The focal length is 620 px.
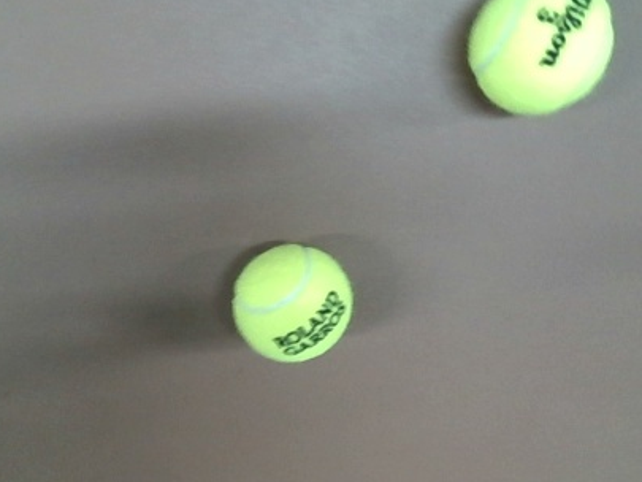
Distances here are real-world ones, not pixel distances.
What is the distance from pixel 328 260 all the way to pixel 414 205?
71mm

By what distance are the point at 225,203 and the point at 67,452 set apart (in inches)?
8.24

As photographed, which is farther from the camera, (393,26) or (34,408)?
(34,408)

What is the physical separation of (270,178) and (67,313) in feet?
0.513

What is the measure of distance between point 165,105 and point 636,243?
0.999ft

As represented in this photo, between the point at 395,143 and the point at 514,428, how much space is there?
21.7 cm

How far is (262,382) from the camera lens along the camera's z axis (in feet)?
1.328

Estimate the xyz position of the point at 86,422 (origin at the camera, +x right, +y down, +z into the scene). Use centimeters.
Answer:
(-16.0, 12.4, 40.2)

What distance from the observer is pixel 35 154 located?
359 mm

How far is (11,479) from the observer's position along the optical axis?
0.409m

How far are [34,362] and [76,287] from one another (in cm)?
6.2

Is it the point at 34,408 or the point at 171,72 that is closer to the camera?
the point at 171,72

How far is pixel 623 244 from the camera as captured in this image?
0.400 metres

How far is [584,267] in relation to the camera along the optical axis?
1.317 feet

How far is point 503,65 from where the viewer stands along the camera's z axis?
32.1 centimetres

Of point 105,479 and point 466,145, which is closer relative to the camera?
point 466,145

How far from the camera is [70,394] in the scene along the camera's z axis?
0.397 metres

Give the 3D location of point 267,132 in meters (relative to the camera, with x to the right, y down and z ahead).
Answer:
(-0.032, -0.063, 0.367)

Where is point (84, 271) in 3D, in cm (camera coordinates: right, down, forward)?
(-14.8, 1.9, 37.8)

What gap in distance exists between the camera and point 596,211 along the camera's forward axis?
39.3cm

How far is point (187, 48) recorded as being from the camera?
1.156ft

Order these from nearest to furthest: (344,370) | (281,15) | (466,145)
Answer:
(281,15) < (466,145) < (344,370)

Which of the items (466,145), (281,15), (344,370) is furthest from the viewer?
(344,370)
